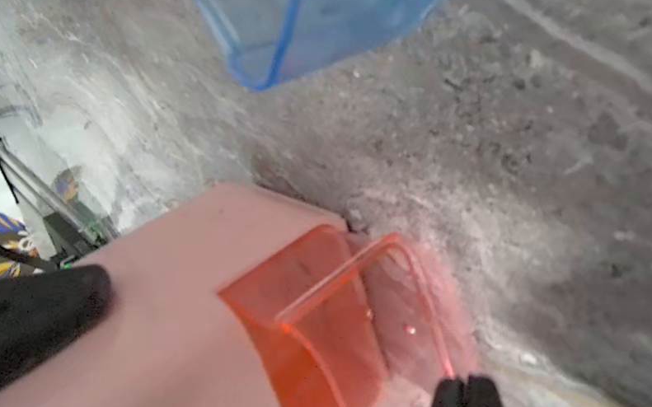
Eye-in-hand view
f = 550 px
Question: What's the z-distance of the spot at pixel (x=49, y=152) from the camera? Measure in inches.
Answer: Roughly 17.0 in.

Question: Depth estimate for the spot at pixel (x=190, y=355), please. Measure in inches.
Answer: Close to 4.6 in.

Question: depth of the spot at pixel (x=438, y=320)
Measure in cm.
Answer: It's 12.7 cm away.

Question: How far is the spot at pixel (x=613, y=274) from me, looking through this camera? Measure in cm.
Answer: Its depth is about 7.9 cm.

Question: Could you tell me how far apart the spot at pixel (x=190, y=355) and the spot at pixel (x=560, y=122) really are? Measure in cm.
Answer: Somewhere around 7.7 cm.

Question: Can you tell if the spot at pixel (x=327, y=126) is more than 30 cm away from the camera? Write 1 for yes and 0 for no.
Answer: 0

